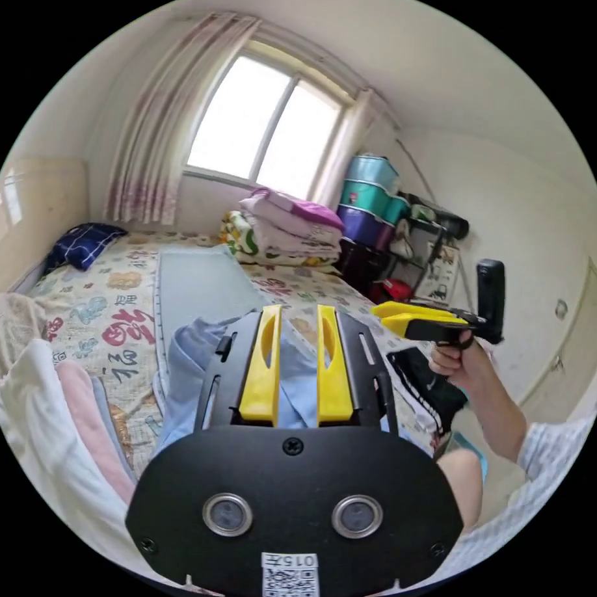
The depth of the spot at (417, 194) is one hundred ninety-six centimetres.
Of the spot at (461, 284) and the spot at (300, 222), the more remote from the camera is the spot at (461, 284).
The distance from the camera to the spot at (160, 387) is thirty-five centimetres.
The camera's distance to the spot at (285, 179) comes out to one hundred ninety-two centimetres.
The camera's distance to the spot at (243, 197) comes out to one hundred fifty-seven centimetres.
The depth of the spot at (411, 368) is sixty-three centimetres.
